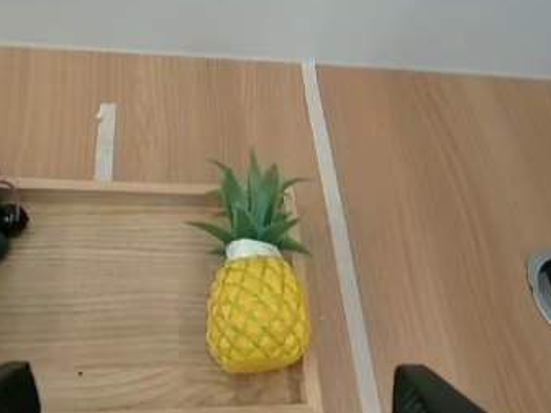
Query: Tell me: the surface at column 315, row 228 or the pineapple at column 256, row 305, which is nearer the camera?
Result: The nearer one is the pineapple at column 256, row 305.
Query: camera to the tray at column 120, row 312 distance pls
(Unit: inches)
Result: Its depth is about 16.4 in.
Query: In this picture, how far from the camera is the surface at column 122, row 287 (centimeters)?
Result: Close to 43.0 cm.
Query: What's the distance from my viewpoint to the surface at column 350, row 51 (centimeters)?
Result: Around 52.8 cm.
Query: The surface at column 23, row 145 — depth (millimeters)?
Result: 514 mm or so.
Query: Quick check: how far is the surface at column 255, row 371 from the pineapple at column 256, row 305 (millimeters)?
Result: 41 mm or so.
